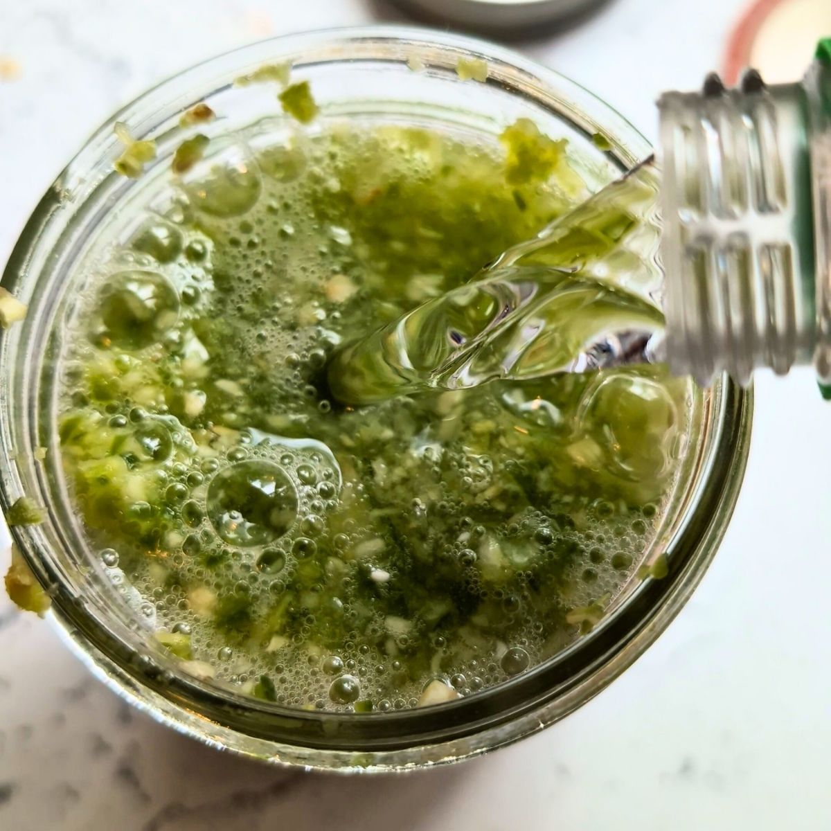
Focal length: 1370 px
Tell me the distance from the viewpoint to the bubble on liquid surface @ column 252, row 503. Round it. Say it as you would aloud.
Sixteen centimetres

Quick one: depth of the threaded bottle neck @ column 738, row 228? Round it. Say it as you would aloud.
Twelve centimetres

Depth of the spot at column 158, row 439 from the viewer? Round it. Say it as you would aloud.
Sixteen centimetres

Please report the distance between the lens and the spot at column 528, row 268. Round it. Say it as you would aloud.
Fourteen centimetres

